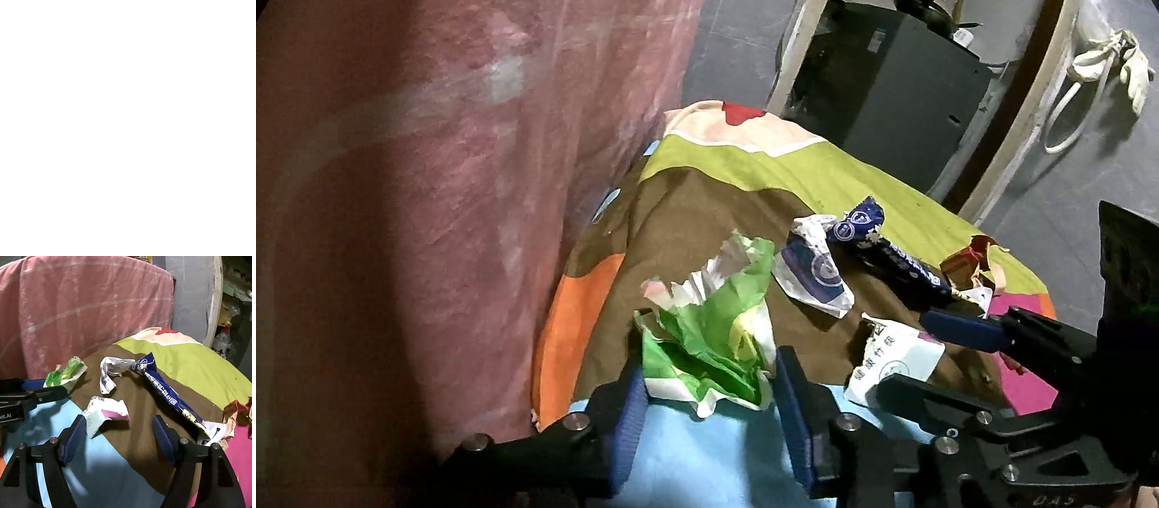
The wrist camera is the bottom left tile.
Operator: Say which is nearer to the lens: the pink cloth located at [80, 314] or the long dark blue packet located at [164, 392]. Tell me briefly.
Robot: The long dark blue packet, I think.
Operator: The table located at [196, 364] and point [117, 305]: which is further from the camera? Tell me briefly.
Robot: point [117, 305]
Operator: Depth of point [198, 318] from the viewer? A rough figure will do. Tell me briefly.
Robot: Depth: 47 centimetres.
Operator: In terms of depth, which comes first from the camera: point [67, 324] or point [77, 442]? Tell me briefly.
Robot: Point [77, 442], it seems.
